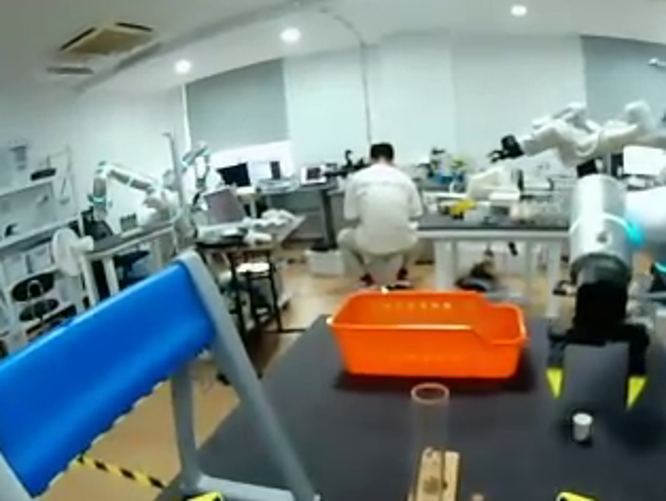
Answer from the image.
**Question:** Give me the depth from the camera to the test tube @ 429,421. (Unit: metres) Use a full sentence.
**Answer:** Looking through the camera, the test tube @ 429,421 is about 0.44 meters away.

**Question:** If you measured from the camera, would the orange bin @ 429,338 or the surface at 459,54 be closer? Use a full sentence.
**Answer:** Of the orange bin @ 429,338 and the surface at 459,54, the camera is closer to the orange bin @ 429,338.

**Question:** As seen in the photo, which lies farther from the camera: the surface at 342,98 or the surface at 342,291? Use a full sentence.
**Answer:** Of the surface at 342,98 and the surface at 342,291, the camera is farther from the surface at 342,98.

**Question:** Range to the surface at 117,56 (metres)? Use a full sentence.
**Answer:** In camera coordinates, the surface at 117,56 has a depth of 4.13 meters.

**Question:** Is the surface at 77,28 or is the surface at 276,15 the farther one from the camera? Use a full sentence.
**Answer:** Seen from the camera, of the surface at 77,28 and the surface at 276,15 the further one is the surface at 276,15.

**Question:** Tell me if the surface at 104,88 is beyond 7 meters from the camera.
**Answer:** No

